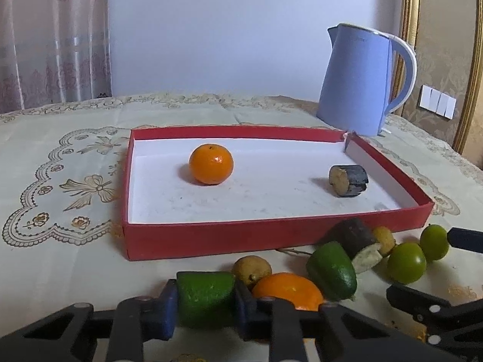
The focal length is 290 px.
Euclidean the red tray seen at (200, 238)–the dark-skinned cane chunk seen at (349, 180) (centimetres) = 18
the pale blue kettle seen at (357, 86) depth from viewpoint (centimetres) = 47
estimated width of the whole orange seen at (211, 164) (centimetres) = 4
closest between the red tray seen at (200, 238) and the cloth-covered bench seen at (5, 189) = red tray
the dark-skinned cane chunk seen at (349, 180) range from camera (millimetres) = 276
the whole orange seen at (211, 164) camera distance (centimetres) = 27
